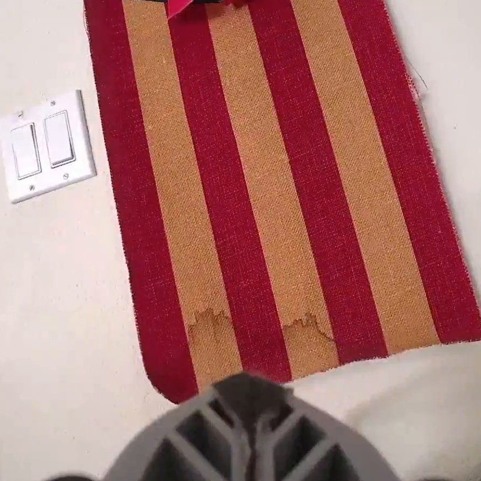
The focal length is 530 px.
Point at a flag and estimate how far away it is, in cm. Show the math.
Location: (293, 247)
Endpoints: (102, 129), (403, 63)
Apparent span = √((403 - 102)² + (129 - 63)²) = 308 px
Real span ≈ 34.3 cm
Distance = focal length · real span / apparent span = 530 · 34.3 / 308 = 59.0 cm
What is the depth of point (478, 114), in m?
0.54
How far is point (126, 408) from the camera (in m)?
0.57
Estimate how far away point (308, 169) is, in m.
0.56
